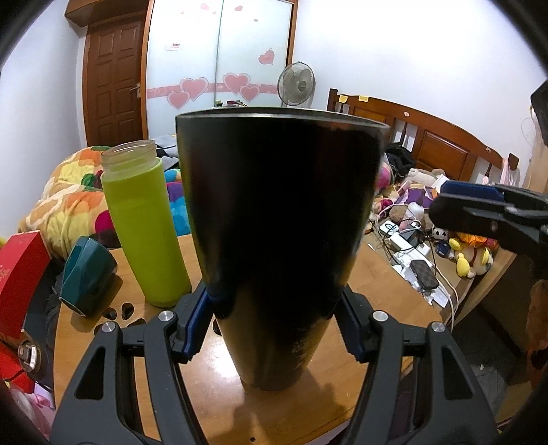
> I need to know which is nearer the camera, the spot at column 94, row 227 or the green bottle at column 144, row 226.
the green bottle at column 144, row 226
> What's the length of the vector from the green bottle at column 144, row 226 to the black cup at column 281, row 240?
6.1 inches
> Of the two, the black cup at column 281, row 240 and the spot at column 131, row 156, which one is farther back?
the spot at column 131, row 156
